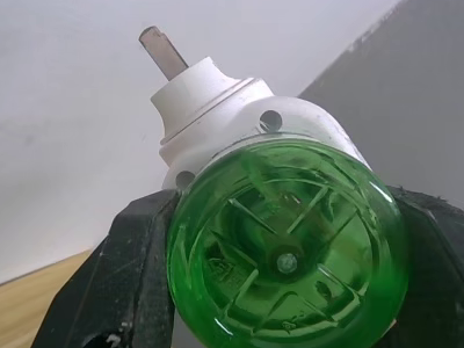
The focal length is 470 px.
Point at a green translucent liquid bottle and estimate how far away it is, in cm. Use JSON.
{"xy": [285, 248], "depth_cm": 8.4}
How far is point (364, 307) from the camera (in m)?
0.08
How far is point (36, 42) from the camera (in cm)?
21.8
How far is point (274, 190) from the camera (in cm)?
8.5
